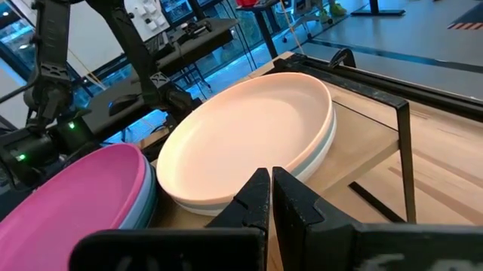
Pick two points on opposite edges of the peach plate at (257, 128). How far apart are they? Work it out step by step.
Actual size ≈ 17.6 cm
Opposite edges: (158, 179), (329, 95)
Size in pixels = sqrt((329 - 158)^2 + (179 - 95)^2) = 191 px
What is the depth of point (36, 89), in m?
0.401
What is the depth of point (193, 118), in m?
0.312
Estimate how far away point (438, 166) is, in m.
0.319
